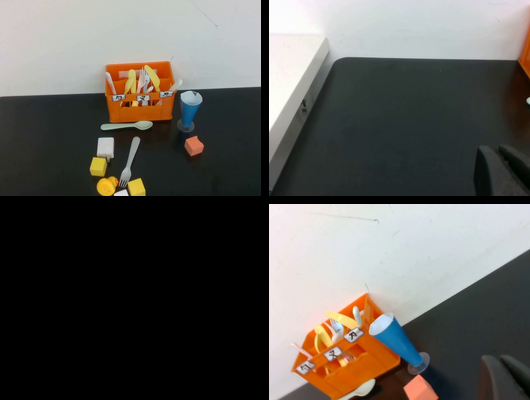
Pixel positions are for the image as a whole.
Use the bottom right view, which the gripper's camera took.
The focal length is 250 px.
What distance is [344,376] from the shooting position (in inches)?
21.98

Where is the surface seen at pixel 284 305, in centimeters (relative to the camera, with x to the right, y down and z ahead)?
(-28.2, -0.4, 61.7)

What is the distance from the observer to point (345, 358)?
53.5cm

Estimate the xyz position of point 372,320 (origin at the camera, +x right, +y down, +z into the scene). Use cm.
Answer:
(-5.8, 2.9, 54.7)

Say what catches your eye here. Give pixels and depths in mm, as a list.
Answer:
- holder [358,367]: 549 mm

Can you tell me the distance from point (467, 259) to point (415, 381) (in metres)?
0.302

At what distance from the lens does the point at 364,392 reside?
0.548m

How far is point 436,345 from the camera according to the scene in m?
0.525

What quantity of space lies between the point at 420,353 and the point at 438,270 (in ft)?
0.644

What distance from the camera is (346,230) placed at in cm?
52.3

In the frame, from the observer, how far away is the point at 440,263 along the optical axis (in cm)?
57.2

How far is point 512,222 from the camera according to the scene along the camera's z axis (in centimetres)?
52.7

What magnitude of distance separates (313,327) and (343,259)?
0.213 m

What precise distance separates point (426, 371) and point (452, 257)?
10.21 inches

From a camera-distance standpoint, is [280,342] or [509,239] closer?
[509,239]

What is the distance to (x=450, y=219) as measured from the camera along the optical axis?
52.0 centimetres

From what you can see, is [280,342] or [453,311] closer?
[453,311]
